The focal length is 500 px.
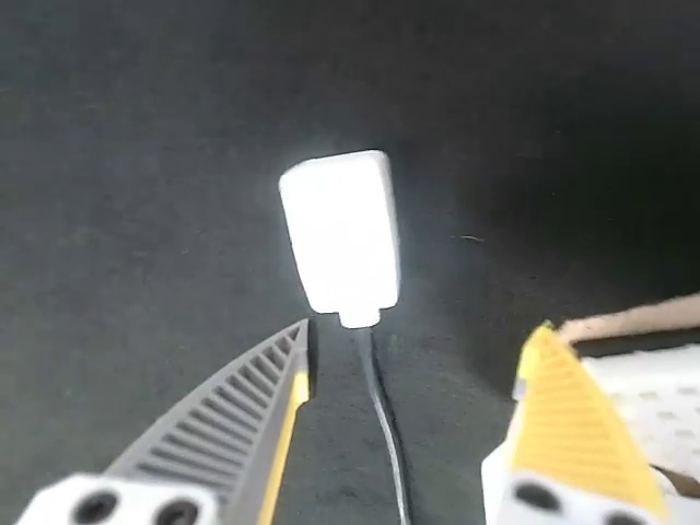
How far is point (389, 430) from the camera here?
0.20 m

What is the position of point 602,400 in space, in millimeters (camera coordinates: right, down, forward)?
(50, 27, 95)

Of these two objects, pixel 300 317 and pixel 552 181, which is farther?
pixel 300 317

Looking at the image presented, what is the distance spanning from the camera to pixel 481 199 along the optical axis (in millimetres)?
162

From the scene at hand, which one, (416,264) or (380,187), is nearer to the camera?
(380,187)

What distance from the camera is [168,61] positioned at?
16.6cm

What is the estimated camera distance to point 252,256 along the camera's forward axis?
0.602 ft

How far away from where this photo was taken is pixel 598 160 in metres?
0.15

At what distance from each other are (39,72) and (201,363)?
0.401 ft

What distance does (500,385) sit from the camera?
183 millimetres

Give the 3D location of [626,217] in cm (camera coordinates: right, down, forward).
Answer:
(9.0, -1.2, 15.6)

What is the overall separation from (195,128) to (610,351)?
0.510 ft

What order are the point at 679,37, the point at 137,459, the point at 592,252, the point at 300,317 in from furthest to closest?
the point at 300,317, the point at 592,252, the point at 679,37, the point at 137,459

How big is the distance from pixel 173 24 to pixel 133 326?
0.378ft

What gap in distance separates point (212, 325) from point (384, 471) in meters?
0.09

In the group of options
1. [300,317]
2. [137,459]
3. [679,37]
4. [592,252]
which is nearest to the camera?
[137,459]

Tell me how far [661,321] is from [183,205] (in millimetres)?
168

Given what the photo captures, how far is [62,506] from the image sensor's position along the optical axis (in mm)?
69

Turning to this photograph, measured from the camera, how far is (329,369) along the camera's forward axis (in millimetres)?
194

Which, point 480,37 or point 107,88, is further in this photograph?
point 107,88

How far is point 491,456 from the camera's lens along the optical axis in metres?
0.19

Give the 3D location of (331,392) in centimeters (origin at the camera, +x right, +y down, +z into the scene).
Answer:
(-0.2, 5.4, 19.7)

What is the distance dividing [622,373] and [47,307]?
8.40 inches
